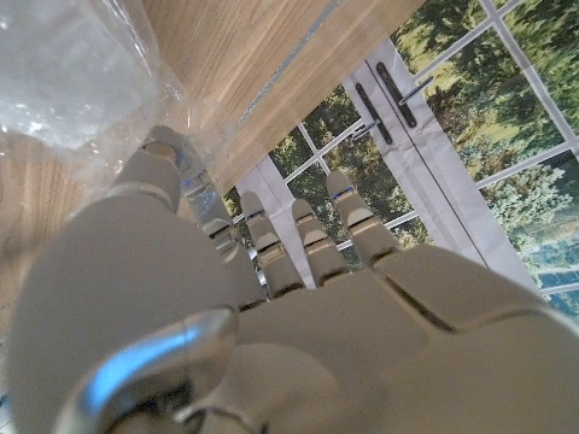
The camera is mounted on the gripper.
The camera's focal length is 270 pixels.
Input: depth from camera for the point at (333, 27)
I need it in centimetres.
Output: About 32.5 cm.
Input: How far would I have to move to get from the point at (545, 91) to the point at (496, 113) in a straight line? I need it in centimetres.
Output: About 5.4 cm.
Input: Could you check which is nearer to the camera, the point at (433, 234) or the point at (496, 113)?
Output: The point at (496, 113).
